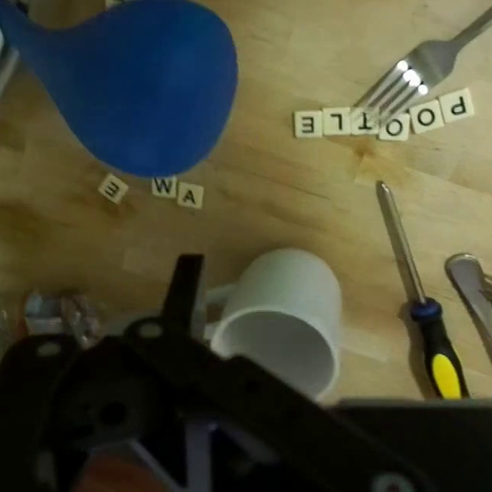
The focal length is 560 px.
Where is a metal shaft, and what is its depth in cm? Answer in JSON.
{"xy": [386, 198], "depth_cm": 39.9}
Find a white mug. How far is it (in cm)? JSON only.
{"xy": [276, 329], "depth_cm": 40.8}
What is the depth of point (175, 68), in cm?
24.0
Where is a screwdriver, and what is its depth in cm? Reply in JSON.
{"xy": [444, 369], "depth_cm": 42.4}
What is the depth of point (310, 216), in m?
0.418
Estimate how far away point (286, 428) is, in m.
0.082
